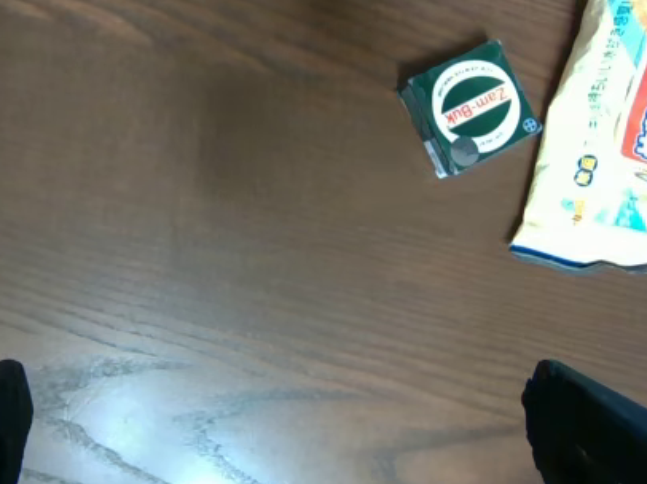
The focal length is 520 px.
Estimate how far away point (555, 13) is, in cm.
34.4
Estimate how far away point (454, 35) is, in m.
0.33
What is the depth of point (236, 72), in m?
0.31
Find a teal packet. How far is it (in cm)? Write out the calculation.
Pixel: (466, 102)
Edges: (419, 133), (518, 84)
Apparent size = sqrt((518 - 419)**2 + (133 - 84)**2) = 110 px
Physical size ~ 6.6 cm
Distance = focal length * physical size / apparent size = 520 * 6.6 / 110 = 31.2 cm
